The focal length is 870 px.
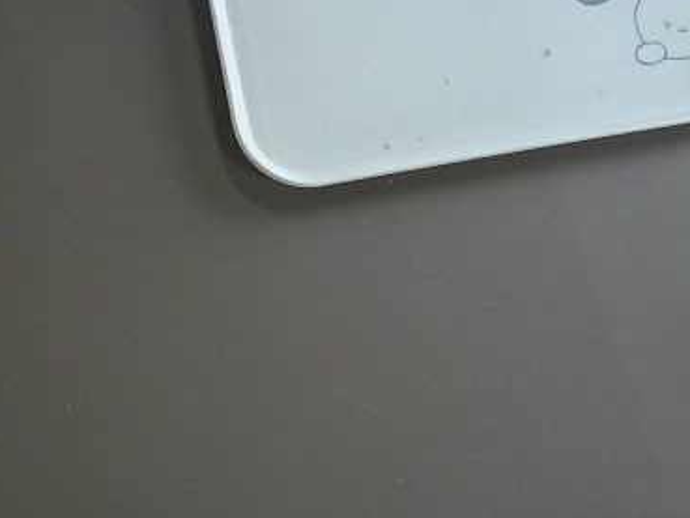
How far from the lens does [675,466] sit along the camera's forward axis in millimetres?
430

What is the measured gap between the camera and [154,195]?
0.382 metres

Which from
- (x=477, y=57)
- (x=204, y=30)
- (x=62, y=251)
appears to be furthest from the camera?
(x=477, y=57)

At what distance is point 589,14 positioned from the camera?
45.2 centimetres

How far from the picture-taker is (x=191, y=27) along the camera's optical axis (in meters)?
0.397

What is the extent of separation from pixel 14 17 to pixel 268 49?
11.4 cm

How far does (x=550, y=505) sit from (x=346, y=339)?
12.3 centimetres

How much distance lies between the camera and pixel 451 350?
409mm

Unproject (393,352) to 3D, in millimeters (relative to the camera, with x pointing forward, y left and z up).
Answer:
(401, -22, -43)

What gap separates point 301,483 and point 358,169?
14.4cm

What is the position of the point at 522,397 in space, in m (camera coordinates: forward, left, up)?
(0.415, -0.083, -0.065)

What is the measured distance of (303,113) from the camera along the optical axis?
40.5 cm

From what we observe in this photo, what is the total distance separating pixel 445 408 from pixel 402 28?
0.602 ft

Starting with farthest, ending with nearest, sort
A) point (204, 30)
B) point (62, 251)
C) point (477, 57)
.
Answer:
point (477, 57) > point (204, 30) > point (62, 251)

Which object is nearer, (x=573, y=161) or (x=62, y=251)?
(x=62, y=251)

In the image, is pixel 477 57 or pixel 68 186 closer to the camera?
pixel 68 186

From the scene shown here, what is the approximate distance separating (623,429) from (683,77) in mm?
186

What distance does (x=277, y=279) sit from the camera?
0.392 m

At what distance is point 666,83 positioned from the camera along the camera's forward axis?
45.8 centimetres

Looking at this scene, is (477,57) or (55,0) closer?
(55,0)

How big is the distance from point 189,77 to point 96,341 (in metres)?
0.126

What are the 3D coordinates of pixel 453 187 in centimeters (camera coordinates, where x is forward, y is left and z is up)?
(42.0, -5.2, 3.4)

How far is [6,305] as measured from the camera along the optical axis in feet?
1.183
